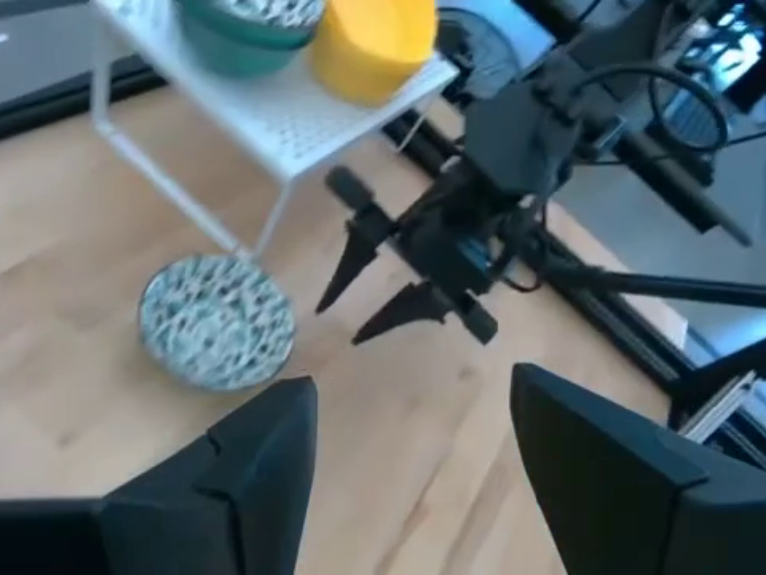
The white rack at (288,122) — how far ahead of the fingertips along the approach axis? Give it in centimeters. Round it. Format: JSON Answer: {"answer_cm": 35}
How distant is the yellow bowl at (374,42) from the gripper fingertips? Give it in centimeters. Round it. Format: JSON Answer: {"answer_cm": 39}
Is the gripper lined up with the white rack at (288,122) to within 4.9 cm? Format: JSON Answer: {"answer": false}
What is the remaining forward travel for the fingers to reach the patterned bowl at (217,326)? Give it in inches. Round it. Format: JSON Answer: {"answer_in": 11}
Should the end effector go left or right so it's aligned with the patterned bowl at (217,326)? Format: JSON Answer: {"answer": "left"}
